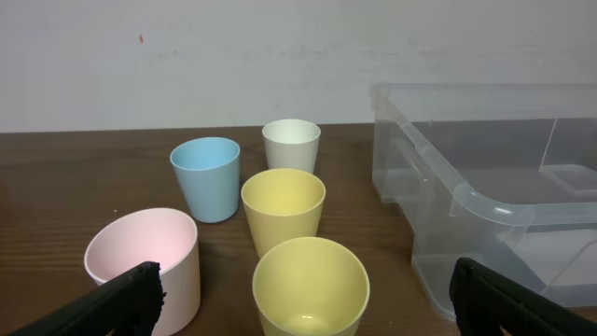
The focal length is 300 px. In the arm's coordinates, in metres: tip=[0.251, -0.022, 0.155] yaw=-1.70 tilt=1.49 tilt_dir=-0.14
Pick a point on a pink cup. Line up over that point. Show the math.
Pink cup: at (152, 236)
Going straight down, the gripper lands: below the image
Gap right in the image ≈ -0.122 m
Gap up in the image ≈ 0.128 m
Image right, in the arm's axes = (cos(yaw), sin(yaw)) = (cos(-1.70), sin(-1.70)) = (-0.129, -0.992)
Image up, in the arm's axes = (-sin(yaw), cos(yaw)) = (0.992, -0.129)
Move = gap right * image right + gap up * image up = -0.122 * (-0.129, -0.992) + 0.128 * (0.992, -0.129) = (0.143, 0.105) m
New position = tip + move = (0.251, -0.022) + (0.143, 0.105) = (0.394, 0.083) m
Length of the move = sqrt(0.143^2 + 0.105^2) = 0.177 m
Lined up before moving (within 0.02 m)? 0.177 >= 0.02, so no
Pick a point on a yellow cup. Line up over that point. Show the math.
Yellow cup: at (283, 192)
Going straight down, the gripper lands: below the image
Gap right in the image ≈ -0.012 m
Gap up in the image ≈ 0.196 m
Image right, in the arm's axes = (cos(yaw), sin(yaw)) = (cos(-1.70), sin(-1.70)) = (-0.129, -0.992)
Image up, in the arm's axes = (-sin(yaw), cos(yaw)) = (0.992, -0.129)
Move = gap right * image right + gap up * image up = -0.012 * (-0.129, -0.992) + 0.196 * (0.992, -0.129) = (0.196, -0.013) m
New position = tip + move = (0.251, -0.022) + (0.196, -0.013) = (0.447, -0.035) m
Length of the move = sqrt(0.196^2 + (-0.013)^2) = 0.196 m
Lined up before moving (within 0.02 m)? 0.196 >= 0.02, so no
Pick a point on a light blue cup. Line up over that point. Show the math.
Light blue cup: at (203, 159)
Going straight down, the gripper lands: below the image
Gap right in the image ≈ -0.111 m
Gap up in the image ≈ 0.254 m
Image right, in the arm's axes = (cos(yaw), sin(yaw)) = (cos(-1.70), sin(-1.70)) = (-0.129, -0.992)
Image up, in the arm's axes = (-sin(yaw), cos(yaw)) = (0.992, -0.129)
Move = gap right * image right + gap up * image up = -0.111 * (-0.129, -0.992) + 0.254 * (0.992, -0.129) = (0.266, 0.077) m
New position = tip + move = (0.251, -0.022) + (0.266, 0.077) = (0.517, 0.055) m
Length of the move = sqrt(0.266^2 + 0.077^2) = 0.277 m
Lined up before moving (within 0.02 m)? 0.277 >= 0.02, so no
